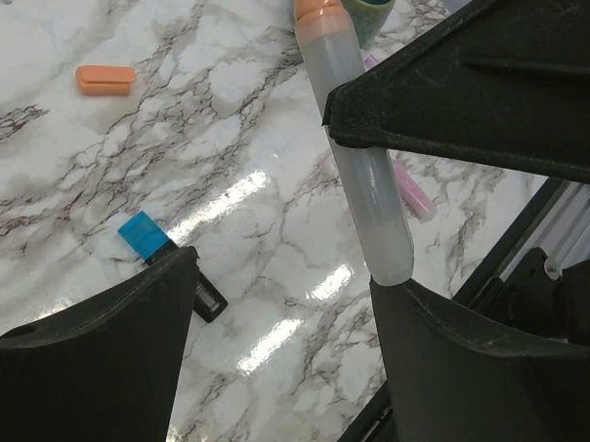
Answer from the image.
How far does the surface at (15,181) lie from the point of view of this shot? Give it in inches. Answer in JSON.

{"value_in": 11.4}

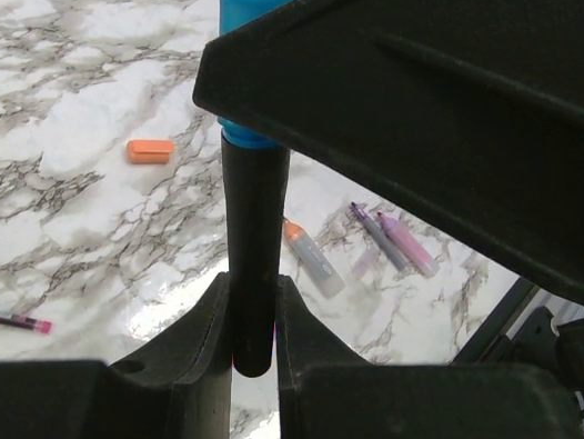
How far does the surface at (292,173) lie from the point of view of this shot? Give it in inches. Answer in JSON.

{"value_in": 20.4}

